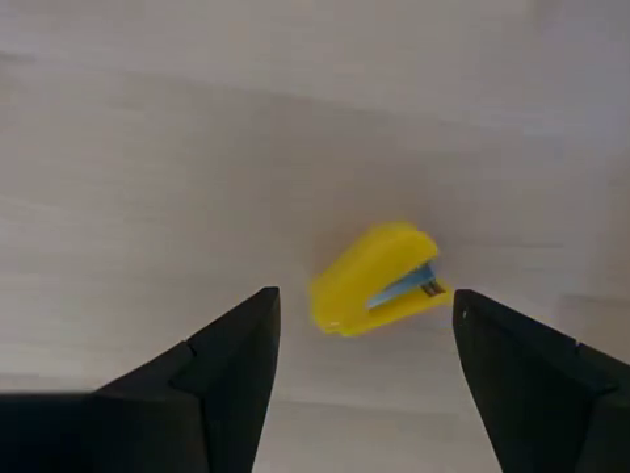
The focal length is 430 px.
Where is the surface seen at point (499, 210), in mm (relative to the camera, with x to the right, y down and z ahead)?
(57, -8, 129)

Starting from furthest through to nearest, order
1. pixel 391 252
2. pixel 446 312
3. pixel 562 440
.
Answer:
1. pixel 446 312
2. pixel 391 252
3. pixel 562 440

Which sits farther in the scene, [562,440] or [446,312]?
[446,312]

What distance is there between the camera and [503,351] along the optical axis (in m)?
0.08

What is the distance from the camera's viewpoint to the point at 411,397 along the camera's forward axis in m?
0.14

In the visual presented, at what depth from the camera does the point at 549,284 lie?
0.13m

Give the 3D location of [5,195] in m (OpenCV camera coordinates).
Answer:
(-0.089, -0.012, 0.126)

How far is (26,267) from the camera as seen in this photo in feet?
0.43

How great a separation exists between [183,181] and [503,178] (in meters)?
0.10

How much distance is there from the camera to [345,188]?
0.13 meters

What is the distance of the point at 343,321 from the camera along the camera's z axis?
0.12m

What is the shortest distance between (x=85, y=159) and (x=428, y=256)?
101mm

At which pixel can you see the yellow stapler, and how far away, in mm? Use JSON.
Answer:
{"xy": [373, 279], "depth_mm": 117}

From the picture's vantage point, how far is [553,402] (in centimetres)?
6.5

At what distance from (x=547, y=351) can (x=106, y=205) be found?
11.9 centimetres

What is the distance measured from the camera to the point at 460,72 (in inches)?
4.78

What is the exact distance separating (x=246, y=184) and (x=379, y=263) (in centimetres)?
4.6
